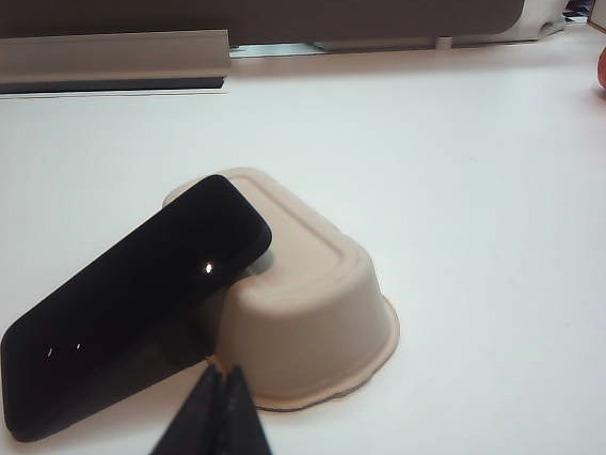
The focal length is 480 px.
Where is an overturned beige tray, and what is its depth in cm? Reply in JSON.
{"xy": [303, 304], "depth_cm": 23.9}
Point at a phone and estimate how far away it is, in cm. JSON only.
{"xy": [131, 304], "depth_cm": 25.1}
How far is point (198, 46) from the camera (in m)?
0.716
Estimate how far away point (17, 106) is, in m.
0.647
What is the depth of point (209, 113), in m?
0.586
